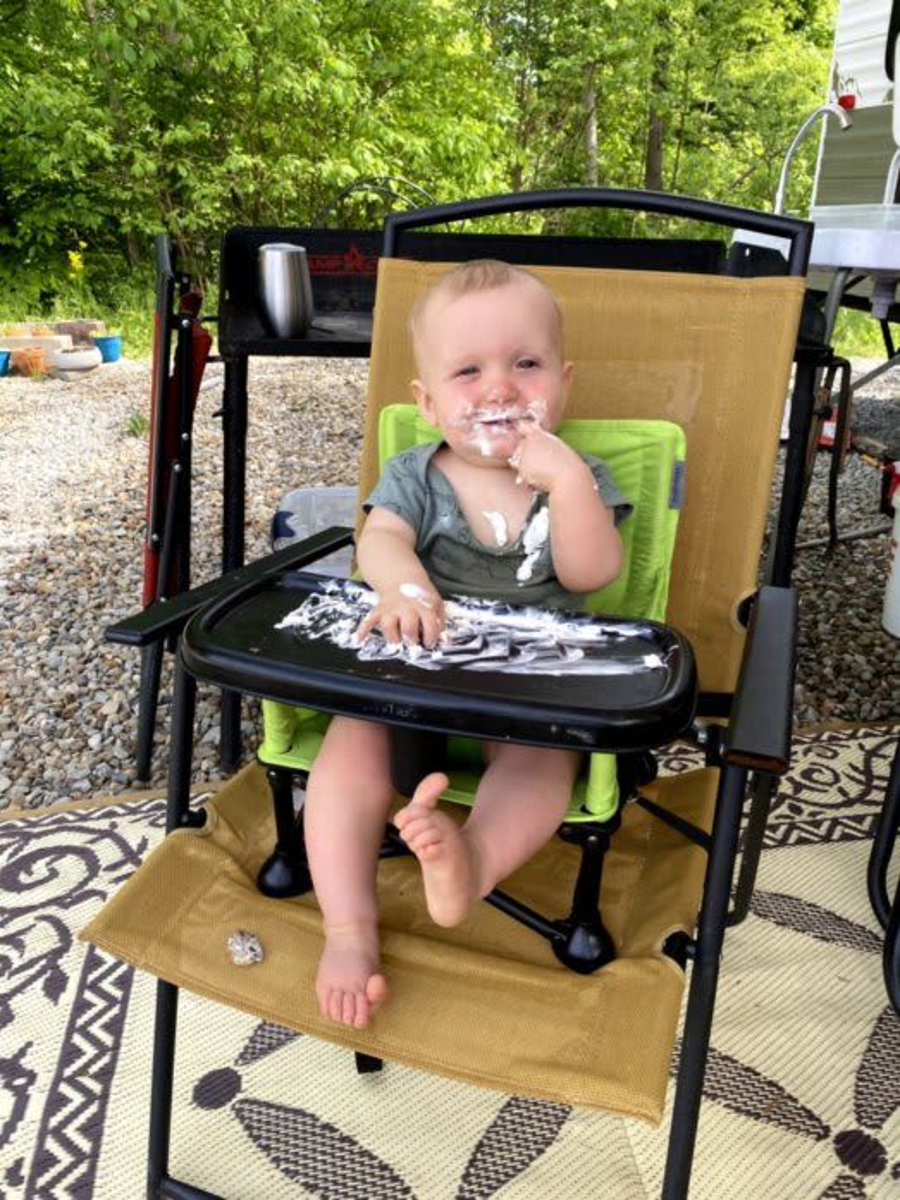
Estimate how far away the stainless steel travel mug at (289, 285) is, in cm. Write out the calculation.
Opposite edges: (280, 242), (290, 339)
True size ≈ 22.5 cm
Size in the image = √((290 − 280)² + (339 − 242)²) = 98 px
Focal length ≈ 1020 px
Depth = focal length × true size / size in the image = 1020 × 22.5 / 98 = 234.2 cm
